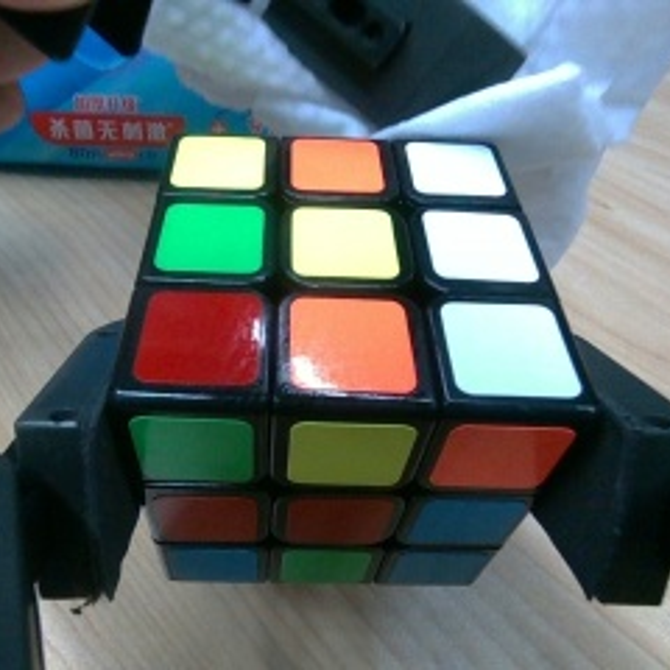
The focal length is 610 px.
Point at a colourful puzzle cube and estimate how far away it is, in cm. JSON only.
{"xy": [355, 406], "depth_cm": 6.9}
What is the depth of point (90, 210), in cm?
24.5
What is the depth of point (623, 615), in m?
0.143
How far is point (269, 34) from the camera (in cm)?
9.7
